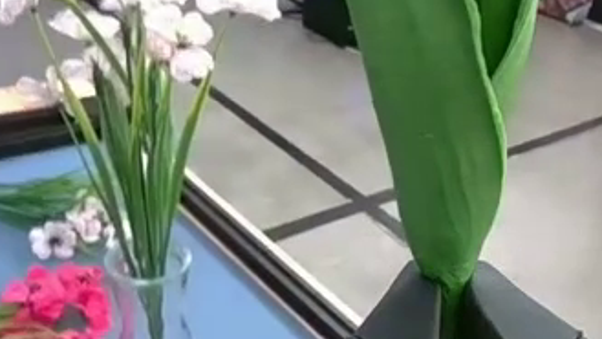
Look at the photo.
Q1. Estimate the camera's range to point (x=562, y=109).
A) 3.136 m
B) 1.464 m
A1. A

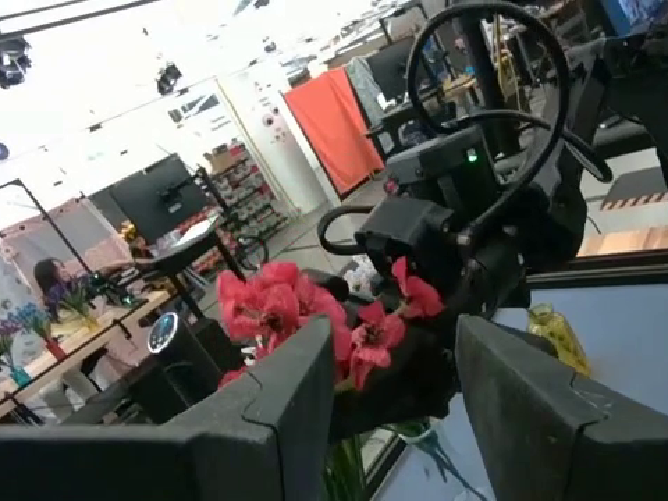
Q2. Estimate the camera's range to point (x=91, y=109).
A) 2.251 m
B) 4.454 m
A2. B

